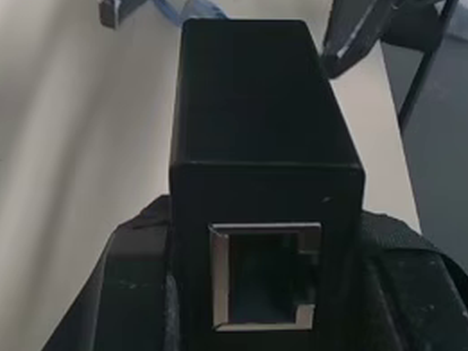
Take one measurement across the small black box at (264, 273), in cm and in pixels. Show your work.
True span: about 1.9 cm
Endpoints: (176, 273), (348, 273)
Span in the image = 348 - 176 = 172 px
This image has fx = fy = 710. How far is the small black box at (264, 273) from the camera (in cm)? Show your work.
Distance = focal length * true span / span in the image = 710 * 1.9 / 172 = 7.8 cm
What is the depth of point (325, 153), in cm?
7.6
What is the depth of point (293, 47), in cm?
10.6
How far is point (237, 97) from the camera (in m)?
0.090
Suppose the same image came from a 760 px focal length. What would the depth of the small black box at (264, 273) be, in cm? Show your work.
Distance = focal length * true span / span in the image = 760 * 1.9 / 172 = 8.4 cm
